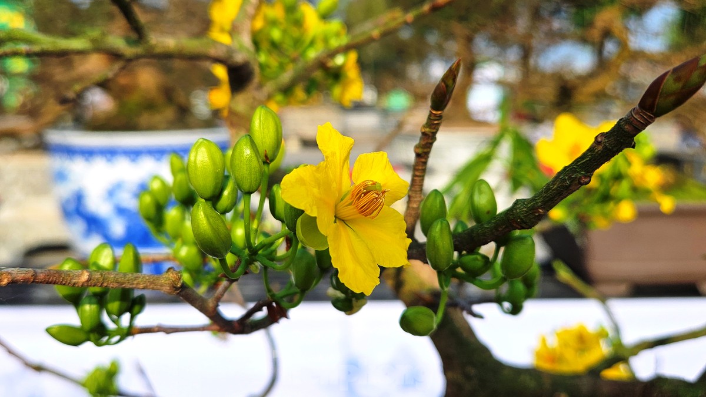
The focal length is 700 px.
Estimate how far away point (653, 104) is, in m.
0.124
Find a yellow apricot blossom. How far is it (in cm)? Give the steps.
Position in the image: (352, 209)
Endpoints: (319, 125), (378, 282)
Span in the image = sqrt((378 - 319)^2 + (282 - 125)^2) = 168 px
Physical span: about 3.9 cm
Depth = focal length * physical span / span in the image = 700 * 3.9 / 168 = 16.2 cm
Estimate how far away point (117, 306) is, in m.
0.187
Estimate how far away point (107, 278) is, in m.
0.152
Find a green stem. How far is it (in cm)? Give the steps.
Position in the image: (262, 196)
Endpoints: (255, 234), (267, 162)
Span in the image = sqrt((267 - 255)^2 + (234 - 162)^2) = 73 px
Physical span: about 1.8 cm
Depth = focal length * physical span / span in the image = 700 * 1.8 / 73 = 17.3 cm
